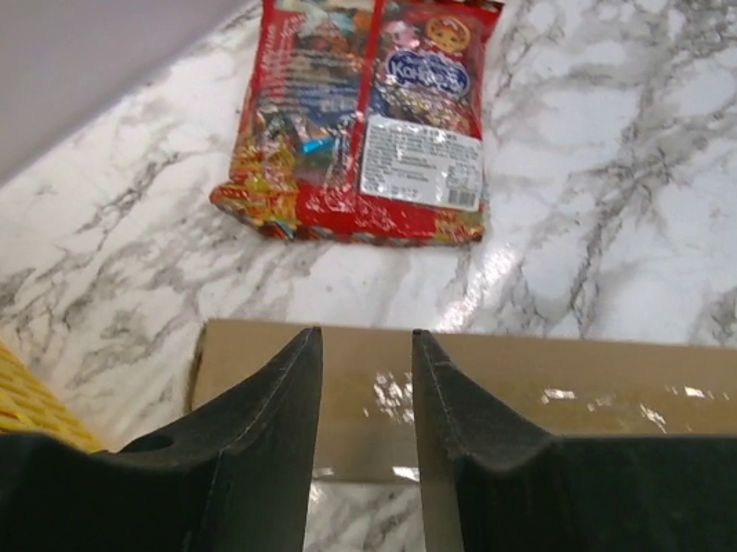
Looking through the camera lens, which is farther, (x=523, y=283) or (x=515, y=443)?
(x=523, y=283)

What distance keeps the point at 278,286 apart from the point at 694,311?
33.3 cm

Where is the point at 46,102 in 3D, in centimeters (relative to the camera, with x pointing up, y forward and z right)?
(13.6, 43.0, -25.3)

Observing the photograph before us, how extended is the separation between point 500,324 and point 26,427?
309 millimetres

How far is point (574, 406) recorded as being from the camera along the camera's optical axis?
8.29 inches

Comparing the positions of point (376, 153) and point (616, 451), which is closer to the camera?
point (616, 451)

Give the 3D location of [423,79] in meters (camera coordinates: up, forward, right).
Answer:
(0.158, 0.431, 0.044)

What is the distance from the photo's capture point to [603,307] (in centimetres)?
42.2

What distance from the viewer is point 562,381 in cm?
21.5

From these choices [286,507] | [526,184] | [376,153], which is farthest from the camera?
[526,184]

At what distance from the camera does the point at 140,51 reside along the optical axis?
0.47 meters

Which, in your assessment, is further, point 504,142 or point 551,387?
point 504,142

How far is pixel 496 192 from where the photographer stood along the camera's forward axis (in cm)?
45.4

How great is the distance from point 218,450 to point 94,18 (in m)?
0.45

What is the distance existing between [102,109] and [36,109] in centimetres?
5.6

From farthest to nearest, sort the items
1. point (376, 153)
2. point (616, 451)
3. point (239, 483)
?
1. point (376, 153)
2. point (239, 483)
3. point (616, 451)

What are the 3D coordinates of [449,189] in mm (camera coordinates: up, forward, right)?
(70, 434, 65)

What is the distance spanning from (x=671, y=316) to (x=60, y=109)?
1.709ft

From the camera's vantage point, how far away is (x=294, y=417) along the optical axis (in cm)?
10.0

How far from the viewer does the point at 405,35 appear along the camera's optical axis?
0.44 metres

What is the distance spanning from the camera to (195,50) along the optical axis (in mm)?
499

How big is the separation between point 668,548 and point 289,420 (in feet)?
0.24

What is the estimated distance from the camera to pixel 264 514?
77mm
